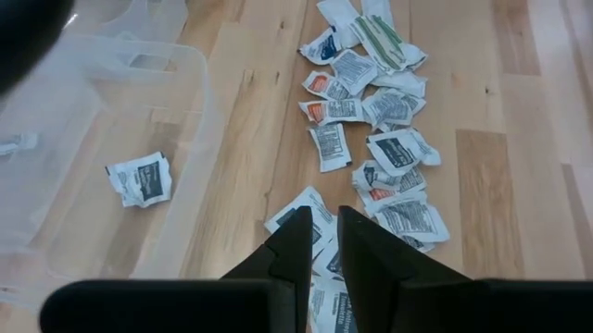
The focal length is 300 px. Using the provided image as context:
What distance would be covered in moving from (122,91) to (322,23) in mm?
237

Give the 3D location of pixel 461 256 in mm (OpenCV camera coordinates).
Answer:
(130, 70, 237)

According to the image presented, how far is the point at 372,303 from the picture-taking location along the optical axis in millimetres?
72

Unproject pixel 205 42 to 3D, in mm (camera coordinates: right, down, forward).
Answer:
(-109, -148, 348)

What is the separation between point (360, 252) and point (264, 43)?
1.038 feet

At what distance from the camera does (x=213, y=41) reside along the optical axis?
348mm

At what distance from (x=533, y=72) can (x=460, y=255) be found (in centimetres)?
21.5

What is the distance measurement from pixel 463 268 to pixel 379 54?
0.723ft

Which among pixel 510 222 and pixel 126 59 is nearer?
pixel 510 222

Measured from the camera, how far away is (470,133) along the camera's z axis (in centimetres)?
28.2

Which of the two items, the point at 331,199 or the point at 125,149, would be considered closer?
the point at 331,199

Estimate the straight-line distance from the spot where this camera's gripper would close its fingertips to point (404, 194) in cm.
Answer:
16.6

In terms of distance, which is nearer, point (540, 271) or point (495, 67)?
point (540, 271)

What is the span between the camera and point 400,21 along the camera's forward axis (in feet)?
1.132

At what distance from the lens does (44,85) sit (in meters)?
0.331

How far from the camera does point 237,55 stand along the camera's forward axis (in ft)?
1.105

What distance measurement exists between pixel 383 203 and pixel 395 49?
0.174 metres

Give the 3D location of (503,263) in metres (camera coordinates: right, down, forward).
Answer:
(0.161, 0.074, 0.234)

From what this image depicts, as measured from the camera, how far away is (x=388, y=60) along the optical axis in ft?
1.021

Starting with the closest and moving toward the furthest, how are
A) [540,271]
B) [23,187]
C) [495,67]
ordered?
[540,271], [23,187], [495,67]

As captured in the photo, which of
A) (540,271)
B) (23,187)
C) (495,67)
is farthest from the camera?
(495,67)

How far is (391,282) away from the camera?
0.198 ft

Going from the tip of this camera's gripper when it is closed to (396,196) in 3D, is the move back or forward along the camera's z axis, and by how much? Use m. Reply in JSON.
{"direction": "forward", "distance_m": 0.144}

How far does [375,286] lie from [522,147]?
281 millimetres

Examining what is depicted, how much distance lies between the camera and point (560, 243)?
9.35 inches

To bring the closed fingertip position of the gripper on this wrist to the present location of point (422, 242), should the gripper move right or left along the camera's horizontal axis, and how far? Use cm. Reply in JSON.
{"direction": "right", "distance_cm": 8.9}

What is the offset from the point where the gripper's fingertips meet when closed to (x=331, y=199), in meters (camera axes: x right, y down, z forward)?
(0.018, 0.007, 0.153)
